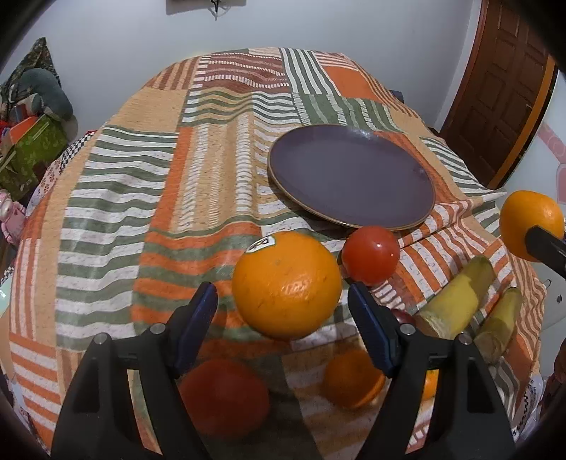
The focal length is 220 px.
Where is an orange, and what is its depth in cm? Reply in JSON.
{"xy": [286, 280], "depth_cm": 11.1}
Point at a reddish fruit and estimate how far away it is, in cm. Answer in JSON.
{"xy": [370, 251], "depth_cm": 14.2}
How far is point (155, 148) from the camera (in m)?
0.243
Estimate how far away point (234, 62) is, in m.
0.363
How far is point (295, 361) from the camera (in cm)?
12.1
